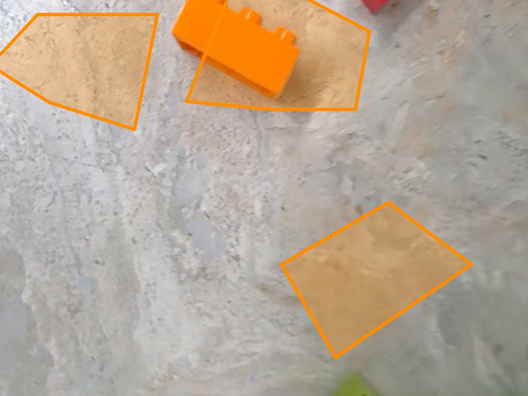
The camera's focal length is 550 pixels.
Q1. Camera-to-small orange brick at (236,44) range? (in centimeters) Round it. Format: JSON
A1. {"estimate_cm": 22}

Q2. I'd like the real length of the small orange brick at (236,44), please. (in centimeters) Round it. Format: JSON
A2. {"estimate_cm": 5}

